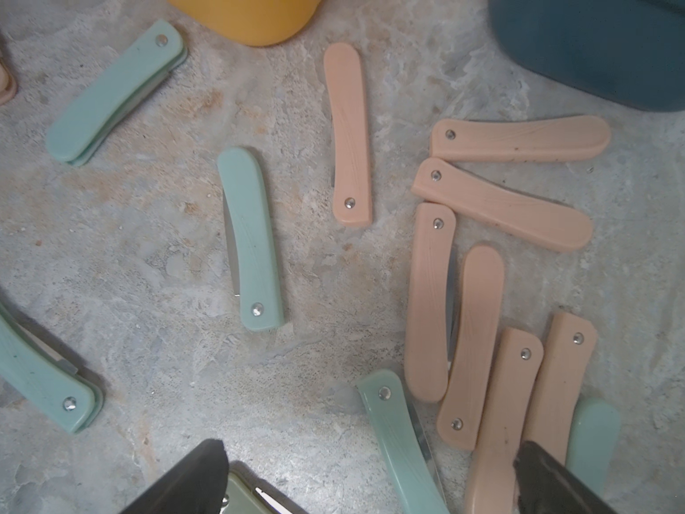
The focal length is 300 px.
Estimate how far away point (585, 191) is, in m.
0.177
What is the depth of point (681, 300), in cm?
17.0
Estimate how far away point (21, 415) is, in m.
0.166
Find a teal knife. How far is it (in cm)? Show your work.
Location: (132, 76)
Edges: (54, 157), (176, 31)
Size in pixels = √((176 − 54)² + (157 − 31)²) = 175 px
Physical size ≈ 10.0 cm
Depth = focal length × physical size / size in pixels = 300 × 10.0 / 175 = 17.1 cm
